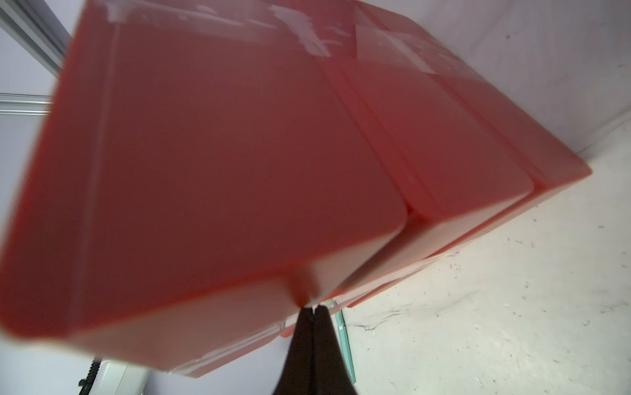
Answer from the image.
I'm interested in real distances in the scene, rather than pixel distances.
<question>distance between the spot at pixel (304, 335) and the spot at pixel (511, 261)? Round it.</question>
<answer>18 centimeters.</answer>
<question>distance between the spot at pixel (58, 31) and the spot at pixel (342, 318)? Round it.</question>
<answer>62 centimeters.</answer>
<question>distance between the spot at pixel (426, 345) and the spot at pixel (446, 296)? Round it.</question>
<answer>7 centimeters.</answer>
